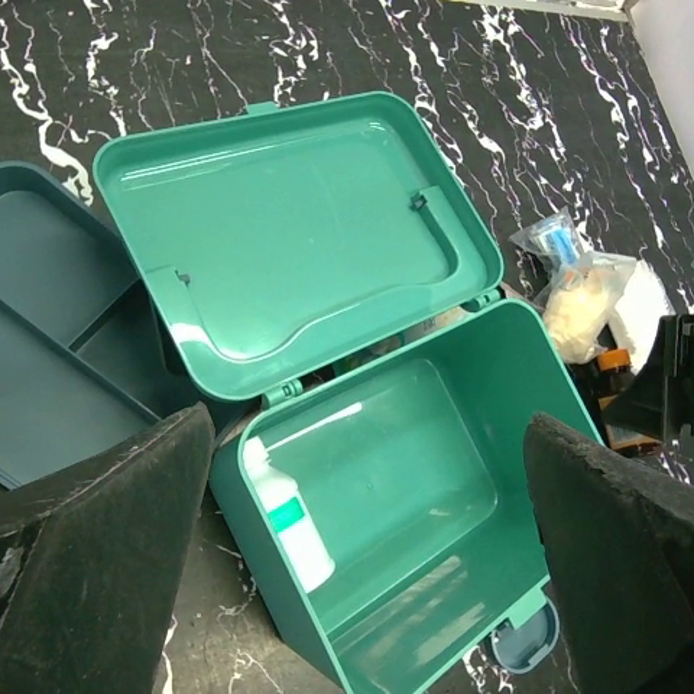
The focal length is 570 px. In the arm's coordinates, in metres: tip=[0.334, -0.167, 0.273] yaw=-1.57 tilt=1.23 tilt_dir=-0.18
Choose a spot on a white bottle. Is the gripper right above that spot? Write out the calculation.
White bottle: pixel (276, 490)
Where the gripper would land: (239, 472)
Error right in the picture ≈ 0.042 m
Error up in the picture ≈ -0.002 m
Picture right, in the arm's axes = (cos(yaw), sin(yaw)) = (cos(-1.57), sin(-1.57)) = (0.001, -1.000)
Picture up, in the arm's axes = (-sin(yaw), cos(yaw)) = (1.000, 0.001)
Move = error right · picture right + error up · picture up = 0.042 · (0.001, -1.000) + (-0.002) · (1.000, 0.001) = (-0.002, -0.042) m
New position = tip + move = (0.334, -0.167) + (-0.002, -0.042) = (0.332, -0.209) m
Length of the move = √((-0.002)² + (-0.042)²) = 0.042 m
Lined up (within 0.02 m)? 0.042 ≥ 0.02, so no
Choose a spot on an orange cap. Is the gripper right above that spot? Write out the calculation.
Orange cap: pixel (615, 357)
Where the gripper would land: (239, 472)
Error right in the picture ≈ 0.344 m
Error up in the picture ≈ 0.125 m
Picture right, in the arm's axes = (cos(yaw), sin(yaw)) = (cos(-1.57), sin(-1.57)) = (0.001, -1.000)
Picture up, in the arm's axes = (-sin(yaw), cos(yaw)) = (1.000, 0.001)
Move = error right · picture right + error up · picture up = 0.344 · (0.001, -1.000) + 0.125 · (1.000, 0.001) = (0.125, -0.344) m
New position = tip + move = (0.334, -0.167) + (0.125, -0.344) = (0.459, -0.511) m
Length of the move = √(0.125² + (-0.344)²) = 0.366 m
Lined up (within 0.02 m)? 0.366 ≥ 0.02, so no
